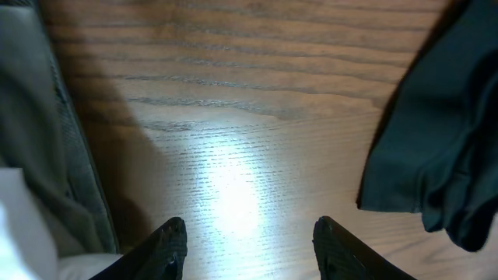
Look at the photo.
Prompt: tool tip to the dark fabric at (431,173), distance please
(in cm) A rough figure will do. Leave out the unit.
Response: 24

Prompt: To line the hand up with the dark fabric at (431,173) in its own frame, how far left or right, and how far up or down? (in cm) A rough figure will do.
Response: right: 18, down: 7

